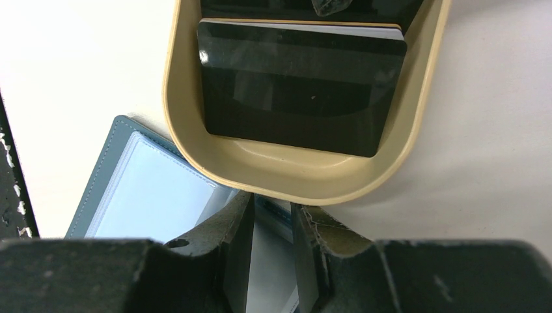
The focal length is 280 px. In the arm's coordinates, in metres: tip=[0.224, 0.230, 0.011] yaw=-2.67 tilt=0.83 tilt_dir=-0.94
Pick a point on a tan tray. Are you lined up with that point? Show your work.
Tan tray: pixel (305, 176)
Spot straight below the gripper: (273, 187)
Offset right in the image: about 0.019 m
Offset up in the image: about 0.008 m
Image right, in the arm's axes = (cos(yaw), sin(yaw)) = (cos(-2.67), sin(-2.67)) = (-0.891, -0.454)
Image up, in the arm's axes = (-sin(yaw), cos(yaw)) = (0.454, -0.891)
Move = offset right * image right + offset up * image up = 0.019 * (-0.891, -0.454) + 0.008 * (0.454, -0.891) = (-0.013, -0.016) m
Target = tip + move = (0.224, 0.230) + (-0.013, -0.016) = (0.211, 0.214) m
Distance to move = sqrt((-0.013)^2 + (-0.016)^2) = 0.021 m
Lined up (within 0.02 m)? 0.021 >= 0.02, so no
